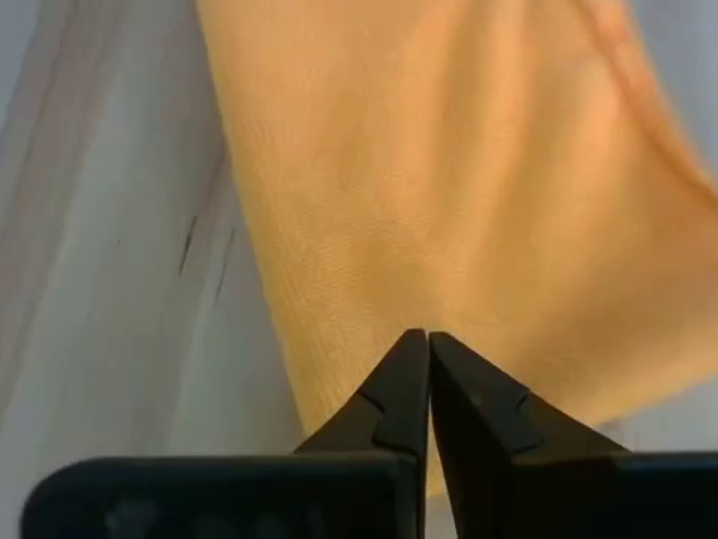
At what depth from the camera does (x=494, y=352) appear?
14.4 cm

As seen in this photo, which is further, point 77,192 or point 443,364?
point 77,192

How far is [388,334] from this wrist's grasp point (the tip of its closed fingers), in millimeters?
38

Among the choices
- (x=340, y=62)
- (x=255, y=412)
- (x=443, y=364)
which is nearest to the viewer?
(x=443, y=364)

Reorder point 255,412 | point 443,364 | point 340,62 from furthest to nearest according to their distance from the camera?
point 340,62 > point 255,412 > point 443,364

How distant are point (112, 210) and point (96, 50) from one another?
0.057 meters

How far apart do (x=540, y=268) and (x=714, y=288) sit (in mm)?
58

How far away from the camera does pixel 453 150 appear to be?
0.159 m

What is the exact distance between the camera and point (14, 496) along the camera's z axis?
0.133m

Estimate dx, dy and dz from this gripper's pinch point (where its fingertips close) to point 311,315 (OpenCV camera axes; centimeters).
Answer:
(-3.2, -0.5, 3.6)

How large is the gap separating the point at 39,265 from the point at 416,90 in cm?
12.8

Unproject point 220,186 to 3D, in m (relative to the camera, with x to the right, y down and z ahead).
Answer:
(-0.043, -0.026, 0.156)

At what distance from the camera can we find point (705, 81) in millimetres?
176

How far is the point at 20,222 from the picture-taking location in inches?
5.92

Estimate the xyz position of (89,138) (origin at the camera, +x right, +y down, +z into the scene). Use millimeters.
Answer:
(-84, -41, 158)

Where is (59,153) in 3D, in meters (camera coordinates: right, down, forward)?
(-0.092, -0.036, 0.156)

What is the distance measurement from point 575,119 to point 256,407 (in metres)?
0.141

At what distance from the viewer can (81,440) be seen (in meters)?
0.136

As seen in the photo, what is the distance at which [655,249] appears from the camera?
15.5 centimetres

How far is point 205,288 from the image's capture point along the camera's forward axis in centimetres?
14.8

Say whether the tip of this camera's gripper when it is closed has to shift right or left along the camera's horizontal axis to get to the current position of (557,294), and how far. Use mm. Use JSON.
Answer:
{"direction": "right", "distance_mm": 45}

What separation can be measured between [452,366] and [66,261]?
0.399 feet

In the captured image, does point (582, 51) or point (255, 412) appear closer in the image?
point (255, 412)

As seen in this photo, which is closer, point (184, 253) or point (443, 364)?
point (443, 364)

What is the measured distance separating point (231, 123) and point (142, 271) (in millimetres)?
53

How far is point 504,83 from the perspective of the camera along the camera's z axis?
0.540 feet

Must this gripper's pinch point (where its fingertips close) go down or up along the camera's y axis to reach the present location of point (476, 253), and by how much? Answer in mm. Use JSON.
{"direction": "up", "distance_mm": 24}
